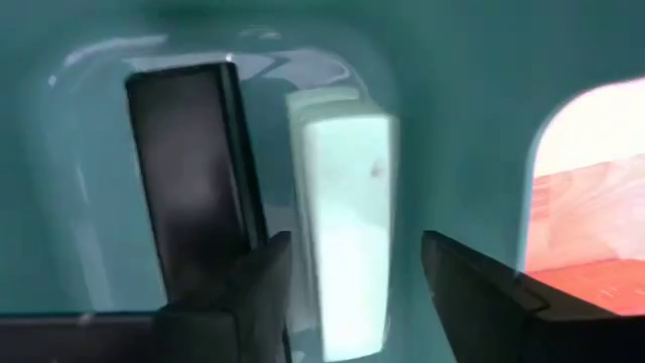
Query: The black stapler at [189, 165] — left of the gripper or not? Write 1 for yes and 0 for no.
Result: 1
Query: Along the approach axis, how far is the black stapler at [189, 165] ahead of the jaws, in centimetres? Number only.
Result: 0.8
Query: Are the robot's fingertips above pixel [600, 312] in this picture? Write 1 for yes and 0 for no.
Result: 1
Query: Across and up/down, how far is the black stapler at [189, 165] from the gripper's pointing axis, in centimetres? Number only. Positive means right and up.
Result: -5.5, 2.4
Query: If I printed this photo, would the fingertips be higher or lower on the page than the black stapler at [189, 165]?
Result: lower
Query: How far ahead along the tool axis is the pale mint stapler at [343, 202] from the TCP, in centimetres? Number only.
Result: 1.1
